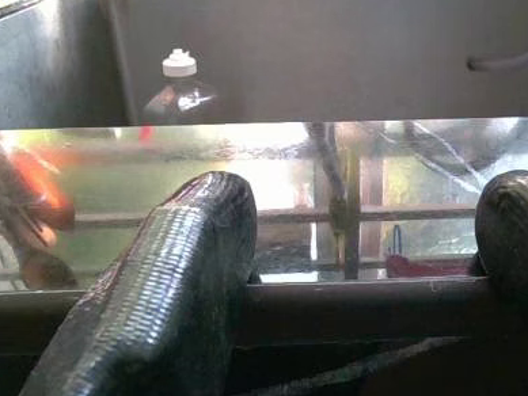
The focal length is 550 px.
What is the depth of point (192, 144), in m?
0.16
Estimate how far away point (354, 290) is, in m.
0.10
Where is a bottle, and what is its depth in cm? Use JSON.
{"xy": [185, 99], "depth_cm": 49.7}
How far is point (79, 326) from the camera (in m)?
0.06
